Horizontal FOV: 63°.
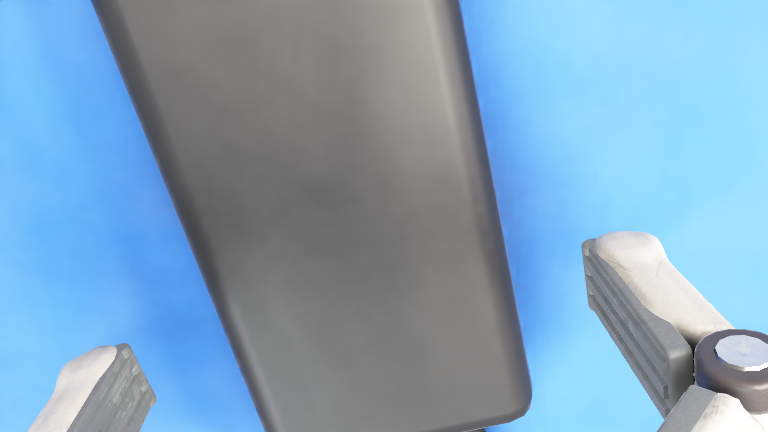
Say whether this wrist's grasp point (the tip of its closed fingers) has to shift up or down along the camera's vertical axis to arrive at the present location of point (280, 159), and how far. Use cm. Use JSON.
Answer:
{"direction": "up", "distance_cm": 3.3}

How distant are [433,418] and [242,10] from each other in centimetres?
10.3

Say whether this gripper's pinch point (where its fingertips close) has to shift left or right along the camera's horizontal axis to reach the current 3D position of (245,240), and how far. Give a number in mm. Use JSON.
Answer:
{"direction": "left", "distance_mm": 25}

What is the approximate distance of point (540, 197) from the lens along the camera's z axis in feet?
0.503

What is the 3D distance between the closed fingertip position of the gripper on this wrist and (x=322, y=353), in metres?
0.023

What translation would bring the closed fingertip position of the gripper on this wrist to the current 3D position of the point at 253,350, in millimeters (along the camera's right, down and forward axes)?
(-25, 10, 18)

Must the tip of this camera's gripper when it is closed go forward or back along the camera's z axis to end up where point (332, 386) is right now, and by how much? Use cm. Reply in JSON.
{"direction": "forward", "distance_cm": 2.2}

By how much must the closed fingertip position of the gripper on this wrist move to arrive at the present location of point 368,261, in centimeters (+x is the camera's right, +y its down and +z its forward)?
(0.2, -1.1, 0.9)

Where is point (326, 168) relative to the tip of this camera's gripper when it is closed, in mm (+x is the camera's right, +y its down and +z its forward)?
(-7, -31, 1)

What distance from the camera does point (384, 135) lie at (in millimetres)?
126

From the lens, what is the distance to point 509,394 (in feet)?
0.498

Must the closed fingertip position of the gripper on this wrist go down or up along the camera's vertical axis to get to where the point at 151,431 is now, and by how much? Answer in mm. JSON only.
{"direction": "down", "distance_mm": 41}

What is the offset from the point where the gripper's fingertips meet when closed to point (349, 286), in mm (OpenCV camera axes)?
(-2, -6, 12)

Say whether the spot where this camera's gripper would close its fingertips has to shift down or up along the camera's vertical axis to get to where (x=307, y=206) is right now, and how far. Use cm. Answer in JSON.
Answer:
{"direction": "up", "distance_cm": 2.3}

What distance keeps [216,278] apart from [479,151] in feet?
0.209

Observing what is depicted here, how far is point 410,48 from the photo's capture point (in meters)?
0.120

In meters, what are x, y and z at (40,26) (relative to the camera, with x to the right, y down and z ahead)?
(-0.073, -0.040, 0.133)

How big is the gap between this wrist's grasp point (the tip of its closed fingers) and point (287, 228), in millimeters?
25

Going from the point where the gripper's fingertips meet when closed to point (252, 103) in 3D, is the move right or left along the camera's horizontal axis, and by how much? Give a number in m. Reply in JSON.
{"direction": "left", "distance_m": 0.021}

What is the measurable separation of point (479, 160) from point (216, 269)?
0.062m
